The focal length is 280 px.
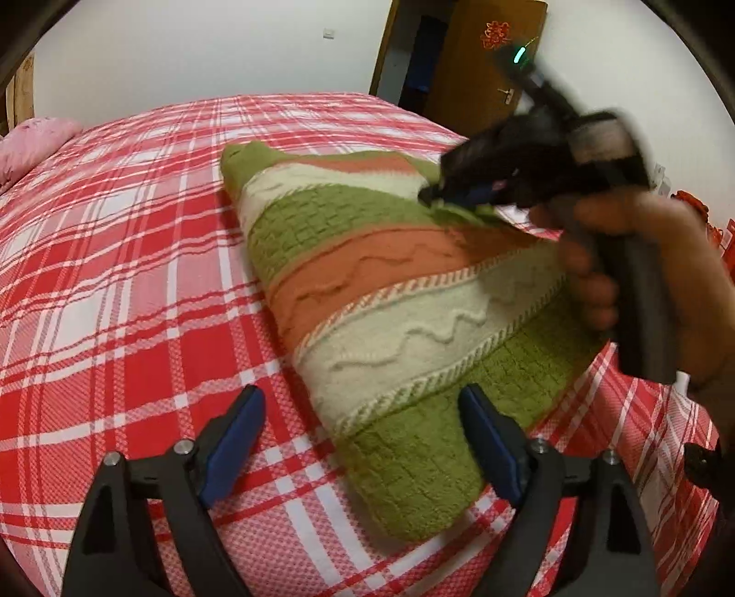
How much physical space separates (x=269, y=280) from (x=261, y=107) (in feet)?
2.231

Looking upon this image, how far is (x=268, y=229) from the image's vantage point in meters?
0.141

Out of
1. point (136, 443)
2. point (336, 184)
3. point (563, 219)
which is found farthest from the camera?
point (336, 184)

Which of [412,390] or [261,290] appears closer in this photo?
[412,390]

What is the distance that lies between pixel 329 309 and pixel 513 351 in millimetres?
91

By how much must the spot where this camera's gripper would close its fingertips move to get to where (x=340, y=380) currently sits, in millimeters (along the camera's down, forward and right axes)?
(-10, -31, -7)

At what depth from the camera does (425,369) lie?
0.104 m

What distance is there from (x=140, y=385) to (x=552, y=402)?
0.672 ft

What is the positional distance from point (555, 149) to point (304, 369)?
0.484 ft

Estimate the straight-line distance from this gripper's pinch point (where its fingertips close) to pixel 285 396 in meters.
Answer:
0.035

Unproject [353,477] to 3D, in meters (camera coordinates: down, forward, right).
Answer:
(0.060, 0.091, -0.002)

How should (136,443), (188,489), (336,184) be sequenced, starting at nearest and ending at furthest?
1. (188,489)
2. (136,443)
3. (336,184)

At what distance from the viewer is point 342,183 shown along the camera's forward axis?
0.536 ft

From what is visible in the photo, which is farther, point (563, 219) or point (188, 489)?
point (563, 219)

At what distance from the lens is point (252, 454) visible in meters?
0.100

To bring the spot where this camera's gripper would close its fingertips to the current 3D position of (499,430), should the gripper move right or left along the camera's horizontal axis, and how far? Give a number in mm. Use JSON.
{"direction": "right", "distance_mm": 46}

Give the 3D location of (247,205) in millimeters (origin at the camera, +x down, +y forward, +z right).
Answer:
(-67, 158, -70)

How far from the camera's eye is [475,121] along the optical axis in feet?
5.781

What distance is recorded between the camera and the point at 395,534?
7.5 cm

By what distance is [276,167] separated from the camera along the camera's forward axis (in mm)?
165

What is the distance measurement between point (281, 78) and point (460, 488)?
2.099m

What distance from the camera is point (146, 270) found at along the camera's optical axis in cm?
15.1

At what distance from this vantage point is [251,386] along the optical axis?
0.108 meters

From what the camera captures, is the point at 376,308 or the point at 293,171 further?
the point at 293,171

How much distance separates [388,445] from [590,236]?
14.2 cm

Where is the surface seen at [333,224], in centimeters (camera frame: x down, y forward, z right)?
(-4.4, 13.3, -1.3)

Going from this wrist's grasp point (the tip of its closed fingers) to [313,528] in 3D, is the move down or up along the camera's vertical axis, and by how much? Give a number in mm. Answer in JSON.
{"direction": "down", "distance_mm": 47}
